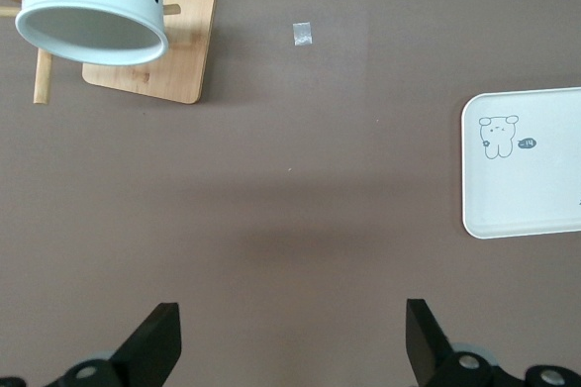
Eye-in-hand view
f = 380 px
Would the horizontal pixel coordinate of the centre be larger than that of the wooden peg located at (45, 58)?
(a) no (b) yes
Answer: (b) yes
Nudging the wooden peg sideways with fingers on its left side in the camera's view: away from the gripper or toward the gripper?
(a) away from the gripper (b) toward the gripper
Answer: (b) toward the gripper
